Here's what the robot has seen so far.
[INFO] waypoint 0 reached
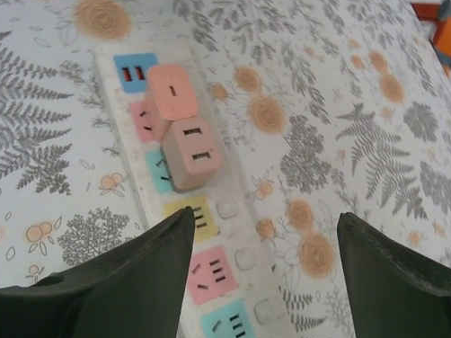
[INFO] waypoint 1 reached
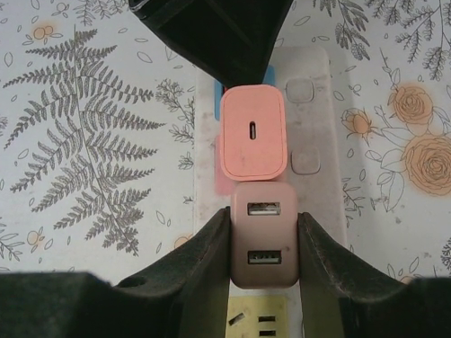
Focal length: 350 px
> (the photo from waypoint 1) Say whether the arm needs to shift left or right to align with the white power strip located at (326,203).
Right
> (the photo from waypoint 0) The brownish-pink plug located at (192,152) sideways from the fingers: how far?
4.9 cm to the left
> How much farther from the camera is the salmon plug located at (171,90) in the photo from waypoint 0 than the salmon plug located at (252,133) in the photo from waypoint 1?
9.6 cm
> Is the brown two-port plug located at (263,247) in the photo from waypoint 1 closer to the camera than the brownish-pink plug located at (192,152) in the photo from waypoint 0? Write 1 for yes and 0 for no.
1
